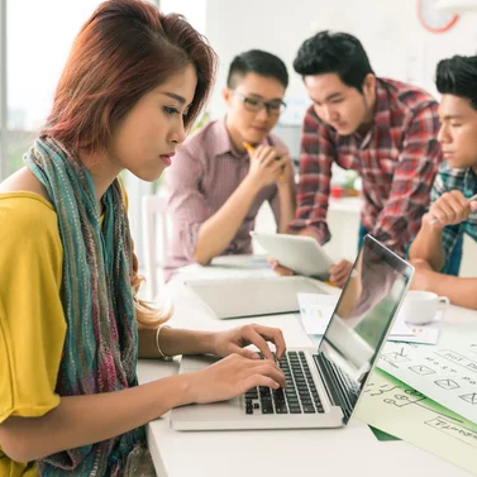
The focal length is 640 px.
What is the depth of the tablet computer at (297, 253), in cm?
169.1
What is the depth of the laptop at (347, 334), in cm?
94.8
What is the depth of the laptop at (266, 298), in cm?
154.5
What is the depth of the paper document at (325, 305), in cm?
131.0
